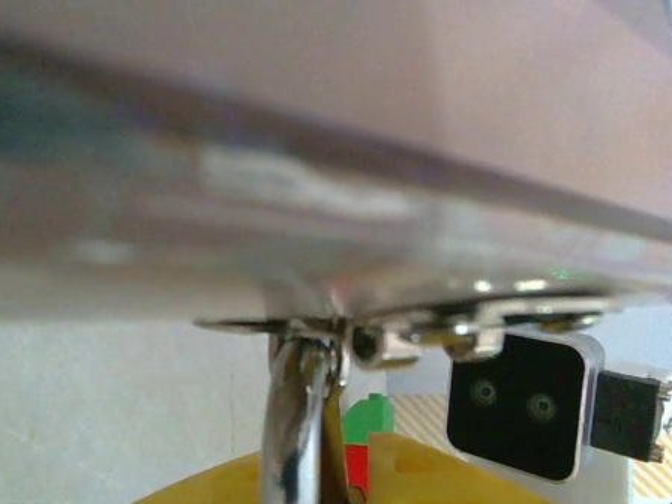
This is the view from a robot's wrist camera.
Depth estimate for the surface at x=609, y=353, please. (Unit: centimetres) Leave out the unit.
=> 54.3
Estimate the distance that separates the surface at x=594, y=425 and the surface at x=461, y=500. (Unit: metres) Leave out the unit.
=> 0.125
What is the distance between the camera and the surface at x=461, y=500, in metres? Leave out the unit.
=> 0.070
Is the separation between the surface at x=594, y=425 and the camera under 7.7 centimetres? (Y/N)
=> N
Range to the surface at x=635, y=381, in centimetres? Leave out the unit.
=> 17.4
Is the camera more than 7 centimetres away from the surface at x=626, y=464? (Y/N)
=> Y
